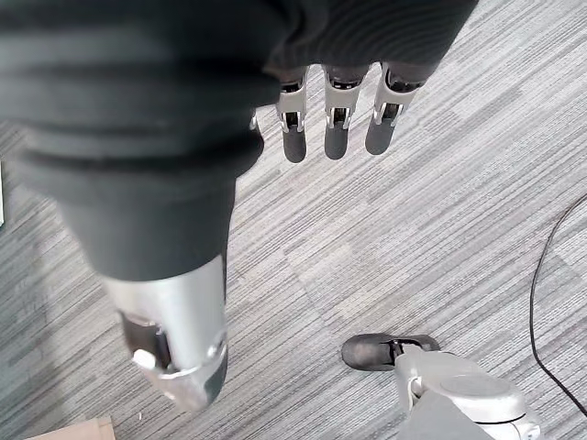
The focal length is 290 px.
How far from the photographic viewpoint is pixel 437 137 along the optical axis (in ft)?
2.05

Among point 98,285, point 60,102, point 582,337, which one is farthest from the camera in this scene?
point 98,285

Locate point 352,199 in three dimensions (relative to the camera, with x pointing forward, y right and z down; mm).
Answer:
(630, 159, -76)

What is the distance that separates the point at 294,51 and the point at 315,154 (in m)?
0.63

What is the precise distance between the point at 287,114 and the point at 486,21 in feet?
2.66

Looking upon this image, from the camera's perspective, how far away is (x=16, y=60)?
0.141 feet

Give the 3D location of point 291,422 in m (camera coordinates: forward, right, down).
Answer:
(0.554, 0.022, 0.359)

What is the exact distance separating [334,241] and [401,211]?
0.15m

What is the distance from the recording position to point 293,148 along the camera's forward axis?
182 mm

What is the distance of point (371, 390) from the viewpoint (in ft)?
1.76

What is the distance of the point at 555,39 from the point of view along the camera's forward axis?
614mm

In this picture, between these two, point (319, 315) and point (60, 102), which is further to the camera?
point (319, 315)

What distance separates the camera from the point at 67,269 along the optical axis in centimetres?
76.4

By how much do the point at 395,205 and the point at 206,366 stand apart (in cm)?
59.6

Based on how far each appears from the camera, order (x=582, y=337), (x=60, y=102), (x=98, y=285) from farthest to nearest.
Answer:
(x=98, y=285)
(x=582, y=337)
(x=60, y=102)

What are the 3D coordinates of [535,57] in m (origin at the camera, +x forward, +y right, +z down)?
(0.617, 0.552, -0.382)

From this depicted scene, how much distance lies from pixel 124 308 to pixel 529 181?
73.0 cm

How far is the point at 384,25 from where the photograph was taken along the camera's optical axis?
0.222ft

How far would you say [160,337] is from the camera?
73mm

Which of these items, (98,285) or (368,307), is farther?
(98,285)

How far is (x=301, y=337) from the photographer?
1.921 ft

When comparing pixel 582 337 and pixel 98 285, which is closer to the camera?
pixel 582 337

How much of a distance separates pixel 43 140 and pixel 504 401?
34.8cm
